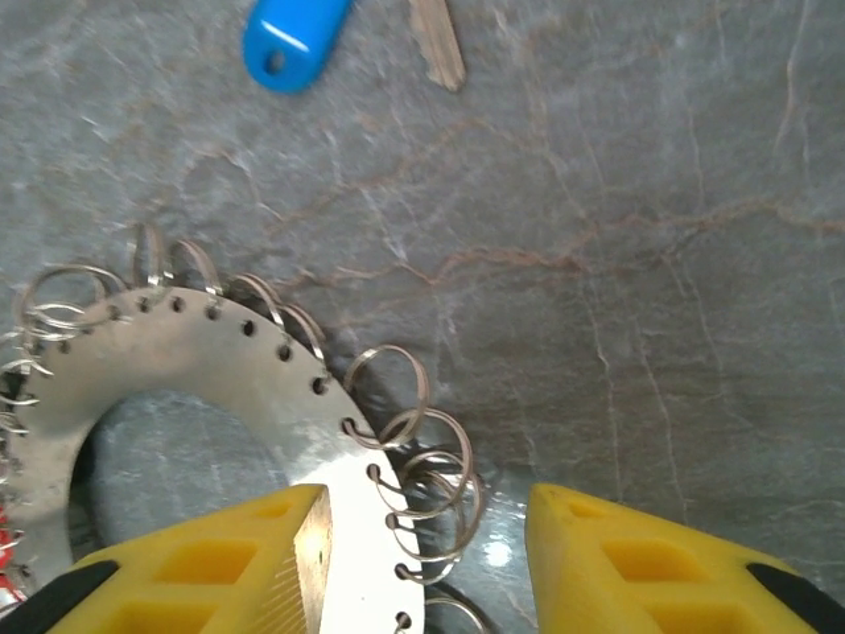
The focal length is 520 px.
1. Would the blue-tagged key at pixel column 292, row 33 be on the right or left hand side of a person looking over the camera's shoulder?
left
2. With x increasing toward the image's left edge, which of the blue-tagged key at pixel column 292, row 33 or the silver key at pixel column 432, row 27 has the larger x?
the blue-tagged key
